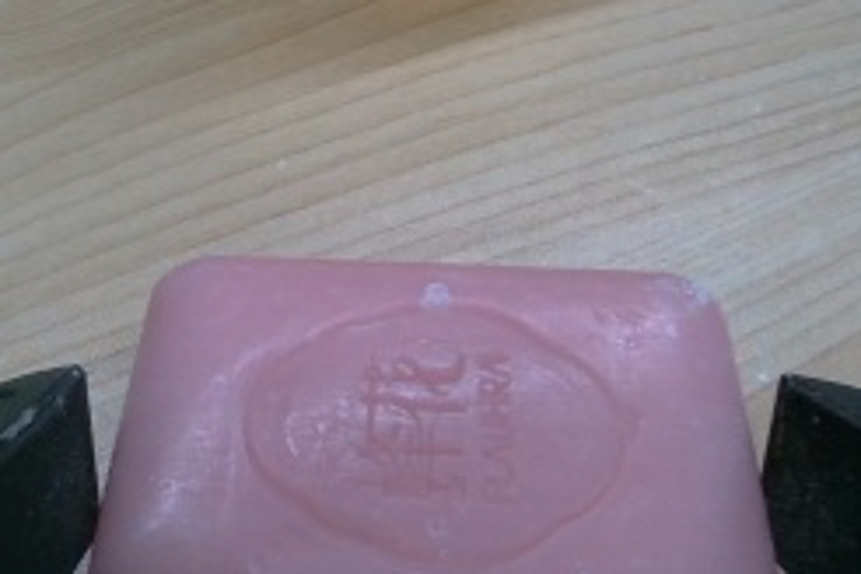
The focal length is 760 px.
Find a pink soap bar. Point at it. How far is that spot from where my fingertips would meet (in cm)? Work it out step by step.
Where the fingertips would meet: at (415, 411), depth ≈ 11.4 cm
Pink soap bar: at (432, 467), depth ≈ 7.9 cm
Forward = object depth - fingertip depth = 7.9 - 11.4 = -3.5 cm
Right of the fingertips ≈ -0.1 cm
Down from the fingertips ≈ 0.4 cm
Straight-line distance = √(forward² + right² + down²) = √((-3.5)² + (-0.1)² + 0.4²) = 3.5 cm
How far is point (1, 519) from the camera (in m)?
0.071
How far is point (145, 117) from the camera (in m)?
0.151
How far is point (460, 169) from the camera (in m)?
0.144
